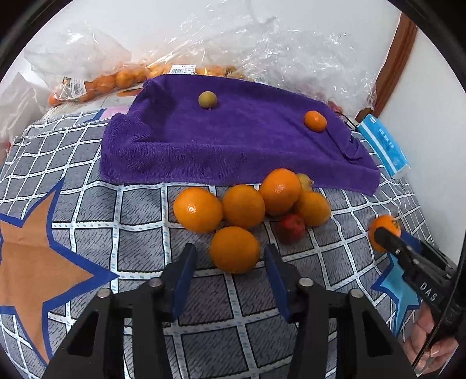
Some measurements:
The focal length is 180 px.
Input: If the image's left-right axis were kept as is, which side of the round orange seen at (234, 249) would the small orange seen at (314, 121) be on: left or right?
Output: Right
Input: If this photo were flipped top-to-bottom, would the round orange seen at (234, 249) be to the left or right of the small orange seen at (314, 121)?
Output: Left
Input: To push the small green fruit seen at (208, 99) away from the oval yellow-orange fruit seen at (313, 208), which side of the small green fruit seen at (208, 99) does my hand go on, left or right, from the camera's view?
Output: Right
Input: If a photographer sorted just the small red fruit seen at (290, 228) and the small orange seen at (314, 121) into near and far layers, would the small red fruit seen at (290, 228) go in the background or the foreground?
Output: The foreground
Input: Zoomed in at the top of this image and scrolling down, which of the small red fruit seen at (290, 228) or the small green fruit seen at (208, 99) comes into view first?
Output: The small green fruit
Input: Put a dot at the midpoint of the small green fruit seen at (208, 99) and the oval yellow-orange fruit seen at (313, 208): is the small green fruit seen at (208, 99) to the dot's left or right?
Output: Left
